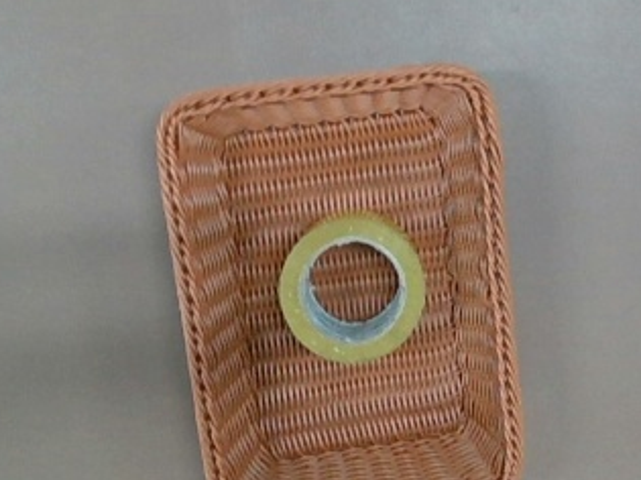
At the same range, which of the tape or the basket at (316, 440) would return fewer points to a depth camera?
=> the tape
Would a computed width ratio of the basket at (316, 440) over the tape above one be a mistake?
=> no
